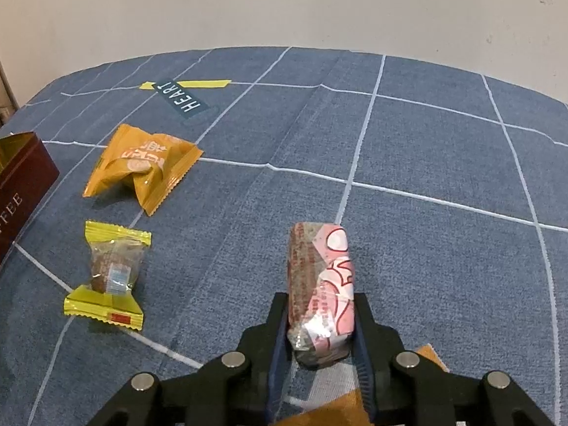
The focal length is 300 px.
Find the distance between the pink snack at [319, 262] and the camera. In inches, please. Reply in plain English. The range from the camera to the pink snack at [319, 262] is 4.2 inches.
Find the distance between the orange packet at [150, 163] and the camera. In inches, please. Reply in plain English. The range from the camera to the orange packet at [150, 163] is 6.5 inches.
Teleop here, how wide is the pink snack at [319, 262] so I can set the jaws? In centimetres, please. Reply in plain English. The width across the pink snack at [319, 262] works out to 2.2 centimetres.
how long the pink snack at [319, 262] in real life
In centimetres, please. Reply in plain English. At its longest, the pink snack at [319, 262] measures roughly 5.3 centimetres.
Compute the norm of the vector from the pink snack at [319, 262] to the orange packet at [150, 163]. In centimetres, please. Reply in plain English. Straight-line distance, the pink snack at [319, 262] to the orange packet at [150, 163]: 13.0 centimetres.
